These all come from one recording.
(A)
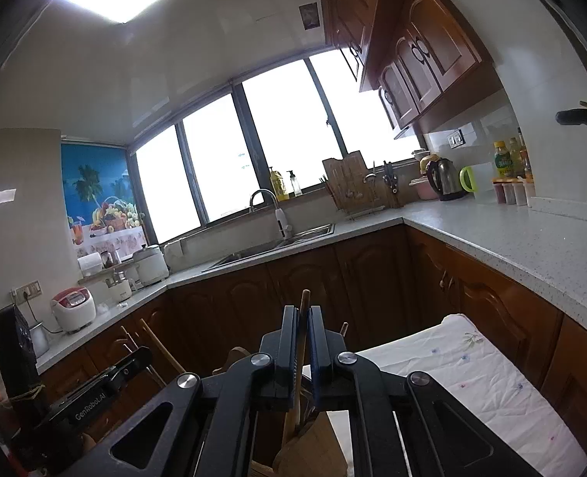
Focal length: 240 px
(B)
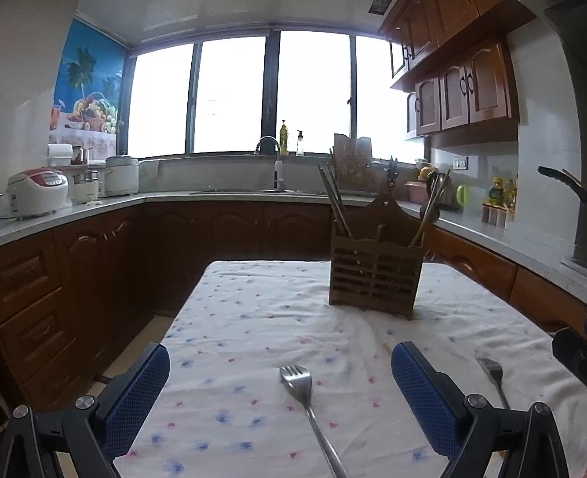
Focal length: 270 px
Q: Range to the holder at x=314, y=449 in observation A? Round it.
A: The camera is separated from the holder at x=314, y=449 in observation A by 12 cm.
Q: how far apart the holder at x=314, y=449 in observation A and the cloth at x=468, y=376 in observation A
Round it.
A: The 3D distance between the holder at x=314, y=449 in observation A and the cloth at x=468, y=376 in observation A comes to 23 cm.
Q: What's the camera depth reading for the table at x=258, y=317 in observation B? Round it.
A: The depth of the table at x=258, y=317 in observation B is 36 cm.
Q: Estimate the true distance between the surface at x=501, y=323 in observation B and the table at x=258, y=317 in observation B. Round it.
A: The distance separating the surface at x=501, y=323 in observation B and the table at x=258, y=317 in observation B is roughly 36 cm.
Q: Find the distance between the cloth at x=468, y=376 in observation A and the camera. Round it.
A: The z-distance from the camera to the cloth at x=468, y=376 in observation A is 20 cm.
